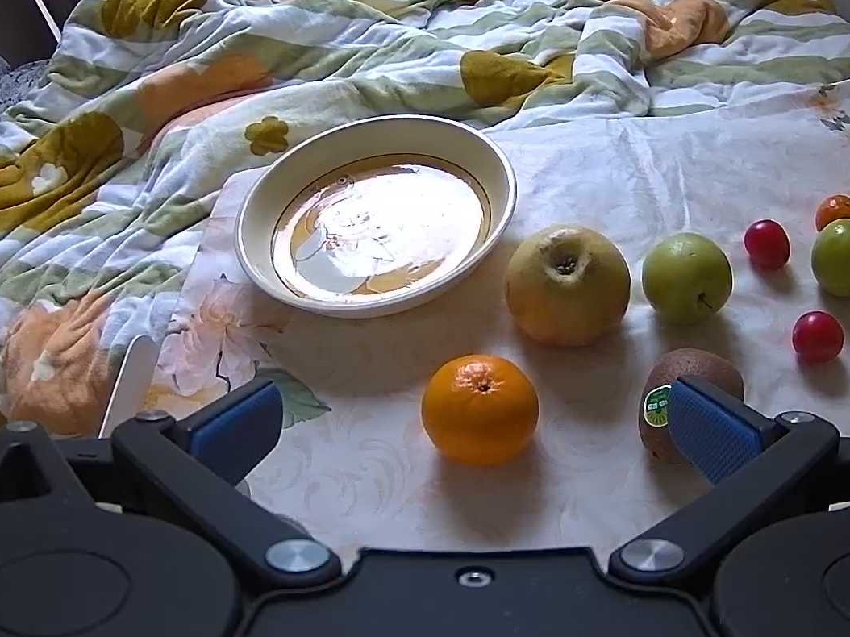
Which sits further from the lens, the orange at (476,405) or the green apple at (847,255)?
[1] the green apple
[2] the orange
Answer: [1]
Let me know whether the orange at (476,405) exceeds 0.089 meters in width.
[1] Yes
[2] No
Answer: [2]
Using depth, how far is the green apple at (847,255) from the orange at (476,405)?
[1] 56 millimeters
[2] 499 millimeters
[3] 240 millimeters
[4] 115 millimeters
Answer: [3]
